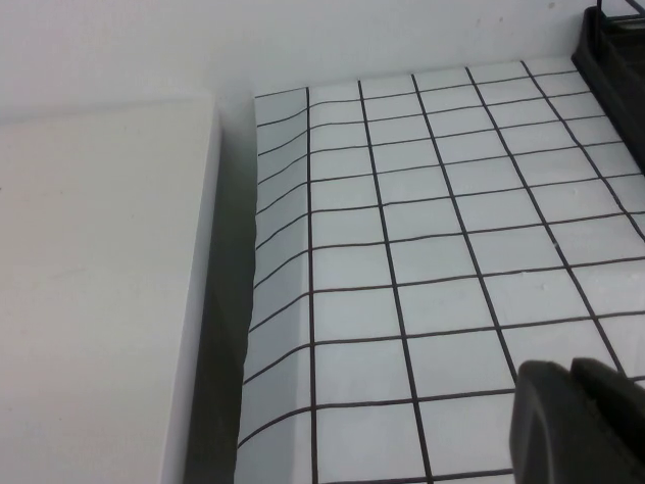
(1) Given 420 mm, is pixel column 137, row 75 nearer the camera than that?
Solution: Nope.
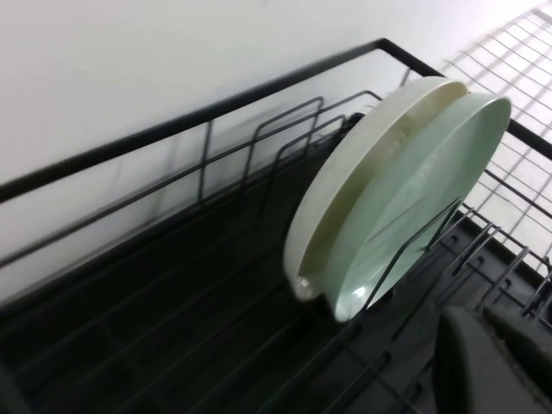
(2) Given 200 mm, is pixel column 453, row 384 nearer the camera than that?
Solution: Yep.
